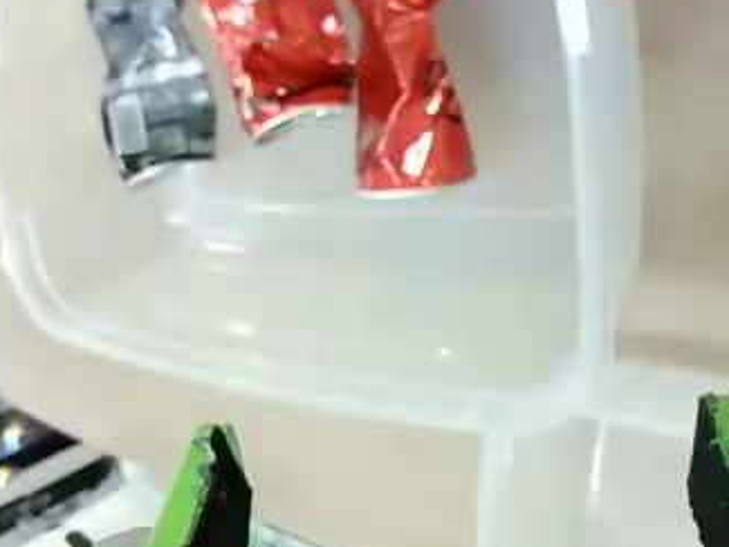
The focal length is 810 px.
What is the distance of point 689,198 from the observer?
394 millimetres

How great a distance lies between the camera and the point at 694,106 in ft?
1.25

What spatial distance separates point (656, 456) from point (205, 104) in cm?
31.8

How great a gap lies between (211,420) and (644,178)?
0.42m

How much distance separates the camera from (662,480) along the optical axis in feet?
1.46

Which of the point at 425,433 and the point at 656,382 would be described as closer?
the point at 656,382

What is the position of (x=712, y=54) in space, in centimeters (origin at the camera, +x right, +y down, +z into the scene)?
(17.0, -10.8, 36.7)

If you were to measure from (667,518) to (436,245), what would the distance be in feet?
0.71

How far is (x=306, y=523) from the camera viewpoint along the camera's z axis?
0.64 m

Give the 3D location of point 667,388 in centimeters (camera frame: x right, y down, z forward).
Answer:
(16.7, 6.6, 43.0)

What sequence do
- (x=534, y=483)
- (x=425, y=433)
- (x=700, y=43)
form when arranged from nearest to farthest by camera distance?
1. (x=700, y=43)
2. (x=534, y=483)
3. (x=425, y=433)

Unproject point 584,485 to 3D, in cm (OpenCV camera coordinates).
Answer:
(13.2, 13.1, 47.5)

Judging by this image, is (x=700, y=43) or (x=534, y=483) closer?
(x=700, y=43)

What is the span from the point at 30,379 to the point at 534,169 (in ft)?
2.10

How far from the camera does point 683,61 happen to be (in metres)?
0.38

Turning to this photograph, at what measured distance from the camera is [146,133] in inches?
15.96

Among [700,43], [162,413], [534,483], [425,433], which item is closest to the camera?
[700,43]

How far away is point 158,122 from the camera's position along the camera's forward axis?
406 mm

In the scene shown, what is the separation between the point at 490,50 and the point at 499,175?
0.07 metres

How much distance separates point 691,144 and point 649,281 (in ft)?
0.26

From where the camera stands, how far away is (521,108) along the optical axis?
1.429 ft

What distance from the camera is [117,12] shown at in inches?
15.38

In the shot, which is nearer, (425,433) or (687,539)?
(687,539)
